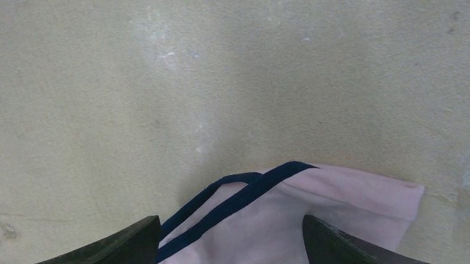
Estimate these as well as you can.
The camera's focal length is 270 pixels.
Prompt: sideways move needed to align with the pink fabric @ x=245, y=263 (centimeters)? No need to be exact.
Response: right by 1 cm

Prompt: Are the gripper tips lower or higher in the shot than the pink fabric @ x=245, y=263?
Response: higher

